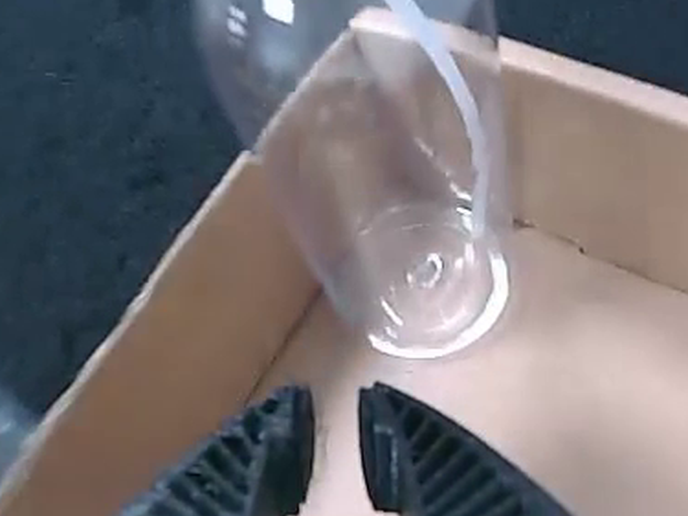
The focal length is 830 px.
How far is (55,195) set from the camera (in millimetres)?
227

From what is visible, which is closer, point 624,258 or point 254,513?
point 254,513

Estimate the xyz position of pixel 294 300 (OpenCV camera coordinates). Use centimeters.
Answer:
(-1.1, 1.0, 19.2)

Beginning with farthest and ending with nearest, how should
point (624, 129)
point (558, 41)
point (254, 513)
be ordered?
point (558, 41) → point (624, 129) → point (254, 513)

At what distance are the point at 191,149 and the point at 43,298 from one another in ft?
0.17

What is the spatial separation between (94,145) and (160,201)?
2.9 centimetres

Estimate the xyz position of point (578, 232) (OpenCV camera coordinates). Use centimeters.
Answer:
(5.1, -0.6, 17.9)

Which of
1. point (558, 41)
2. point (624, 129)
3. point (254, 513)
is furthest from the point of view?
point (558, 41)

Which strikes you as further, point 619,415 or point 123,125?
point 123,125

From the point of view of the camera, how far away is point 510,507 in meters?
0.10

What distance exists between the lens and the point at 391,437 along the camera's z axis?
114 millimetres

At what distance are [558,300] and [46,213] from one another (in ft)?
0.44

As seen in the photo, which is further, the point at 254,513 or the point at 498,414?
the point at 498,414

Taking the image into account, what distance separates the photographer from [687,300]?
0.569 feet

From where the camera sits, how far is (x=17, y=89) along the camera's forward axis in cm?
24.8

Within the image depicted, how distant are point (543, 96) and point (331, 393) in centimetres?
8.0

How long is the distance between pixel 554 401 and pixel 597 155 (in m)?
0.05

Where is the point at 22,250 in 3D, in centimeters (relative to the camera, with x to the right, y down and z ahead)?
(-8.2, -0.2, 22.1)

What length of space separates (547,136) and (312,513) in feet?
0.30

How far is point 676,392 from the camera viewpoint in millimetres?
165

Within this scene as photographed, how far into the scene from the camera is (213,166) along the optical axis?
0.22m

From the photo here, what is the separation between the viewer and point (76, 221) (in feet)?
0.73

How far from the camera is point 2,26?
262mm
